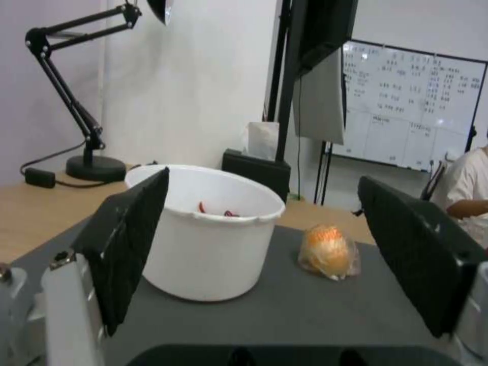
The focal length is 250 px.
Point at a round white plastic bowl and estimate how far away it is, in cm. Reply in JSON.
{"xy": [206, 257], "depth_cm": 28.8}
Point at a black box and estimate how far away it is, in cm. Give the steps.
Pixel: (268, 173)
Edges: (225, 151), (288, 184)
Span in the image = sqrt((288 - 225)**2 + (184 - 151)**2) = 71 px
Physical span ~ 19.8 cm
Depth = focal length * physical span / span in the image = 250 * 19.8 / 71 = 69.7 cm
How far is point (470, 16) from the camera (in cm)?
264.2
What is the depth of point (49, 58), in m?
0.627
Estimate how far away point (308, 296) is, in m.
0.361
